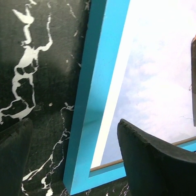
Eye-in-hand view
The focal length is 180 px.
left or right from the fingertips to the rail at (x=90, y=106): Right.
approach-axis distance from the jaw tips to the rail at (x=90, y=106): 9 millimeters.
